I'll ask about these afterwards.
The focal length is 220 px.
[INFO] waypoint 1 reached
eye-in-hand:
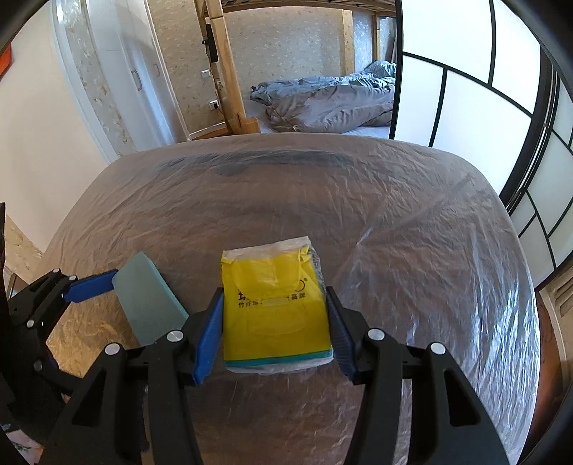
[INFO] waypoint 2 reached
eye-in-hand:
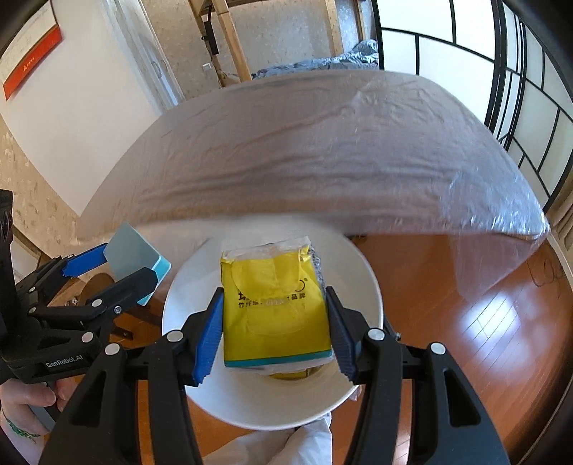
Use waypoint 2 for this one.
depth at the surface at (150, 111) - 0.53 m
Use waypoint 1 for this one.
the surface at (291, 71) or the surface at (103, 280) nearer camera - the surface at (103, 280)
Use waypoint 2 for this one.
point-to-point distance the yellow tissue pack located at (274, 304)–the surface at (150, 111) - 0.74 m
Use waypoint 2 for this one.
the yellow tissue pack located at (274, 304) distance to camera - 0.12 m
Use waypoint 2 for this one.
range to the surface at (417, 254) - 1.00 m
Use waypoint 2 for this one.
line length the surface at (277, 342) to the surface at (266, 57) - 3.01 m
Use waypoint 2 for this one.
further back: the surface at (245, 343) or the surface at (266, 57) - the surface at (266, 57)
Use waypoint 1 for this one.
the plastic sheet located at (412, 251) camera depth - 0.16 m
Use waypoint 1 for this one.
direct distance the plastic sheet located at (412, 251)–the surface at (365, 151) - 0.14 m
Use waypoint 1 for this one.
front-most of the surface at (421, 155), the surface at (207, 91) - the surface at (421, 155)
